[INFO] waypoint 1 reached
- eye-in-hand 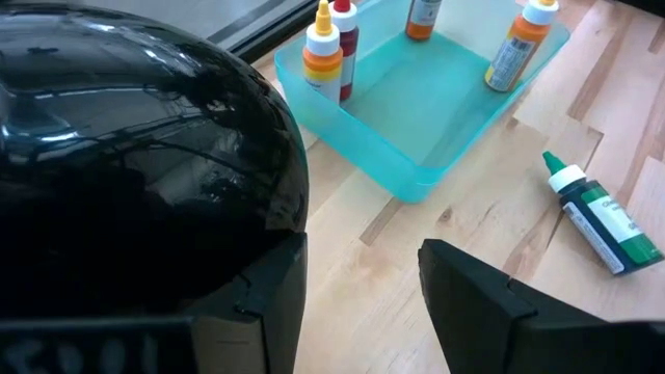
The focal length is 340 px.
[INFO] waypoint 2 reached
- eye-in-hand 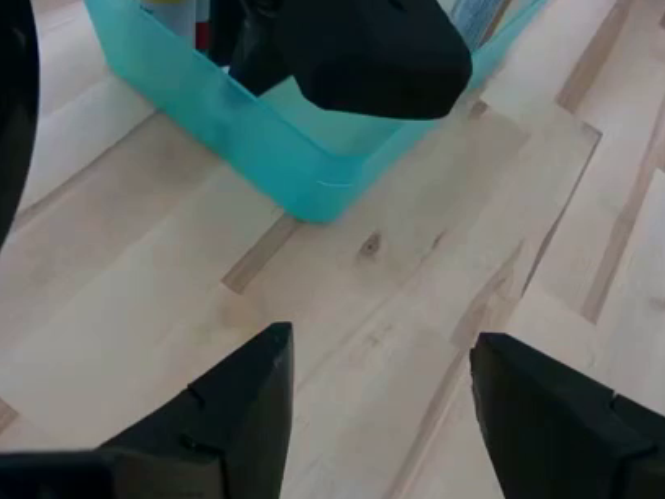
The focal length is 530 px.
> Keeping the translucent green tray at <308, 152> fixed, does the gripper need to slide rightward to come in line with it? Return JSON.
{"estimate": false}
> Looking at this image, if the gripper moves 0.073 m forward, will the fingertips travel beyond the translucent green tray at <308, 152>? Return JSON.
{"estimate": false}
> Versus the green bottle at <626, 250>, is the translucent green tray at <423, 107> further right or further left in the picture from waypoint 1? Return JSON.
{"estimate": "left"}
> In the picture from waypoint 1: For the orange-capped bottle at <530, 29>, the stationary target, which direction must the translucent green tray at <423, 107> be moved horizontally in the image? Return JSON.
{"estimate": "right"}
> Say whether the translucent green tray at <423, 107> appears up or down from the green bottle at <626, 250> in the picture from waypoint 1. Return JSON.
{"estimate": "up"}
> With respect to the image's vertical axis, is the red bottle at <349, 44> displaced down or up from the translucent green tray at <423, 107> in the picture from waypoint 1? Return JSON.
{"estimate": "up"}
